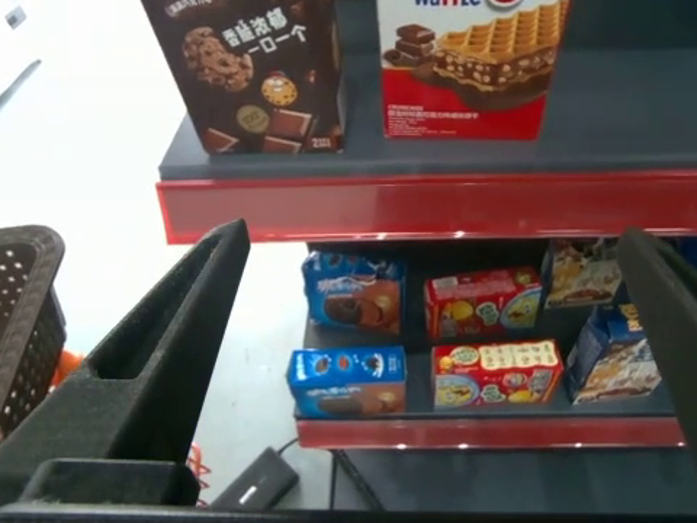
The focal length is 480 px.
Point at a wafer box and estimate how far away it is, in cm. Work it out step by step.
Pixel: (471, 50)
Endpoints: (384, 69), (552, 69)
Apparent span = 552 − 384 = 168 px
Physical span ≈ 9.2 cm
Depth = focal length × physical span ÷ apparent span = 480 × 9.2 ÷ 168 = 26.3 cm
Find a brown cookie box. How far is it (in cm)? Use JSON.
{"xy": [251, 50], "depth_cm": 24.2}
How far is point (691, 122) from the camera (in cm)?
30.3
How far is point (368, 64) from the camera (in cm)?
34.5
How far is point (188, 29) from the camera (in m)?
0.23
